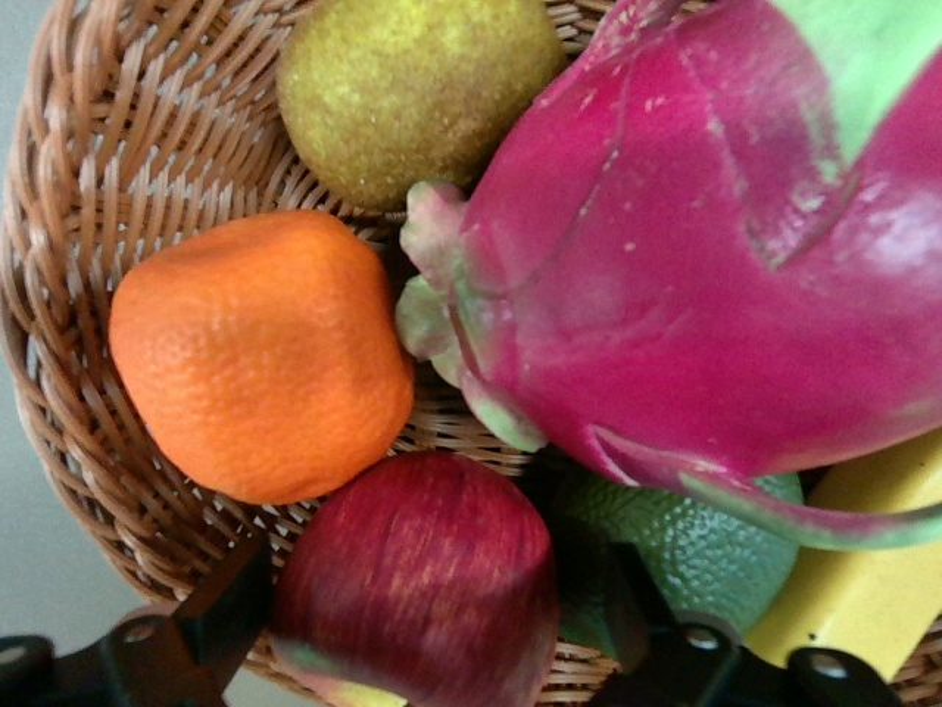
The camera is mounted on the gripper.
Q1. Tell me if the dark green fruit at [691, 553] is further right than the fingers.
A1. Yes.

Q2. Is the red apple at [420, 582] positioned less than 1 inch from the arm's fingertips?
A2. No.

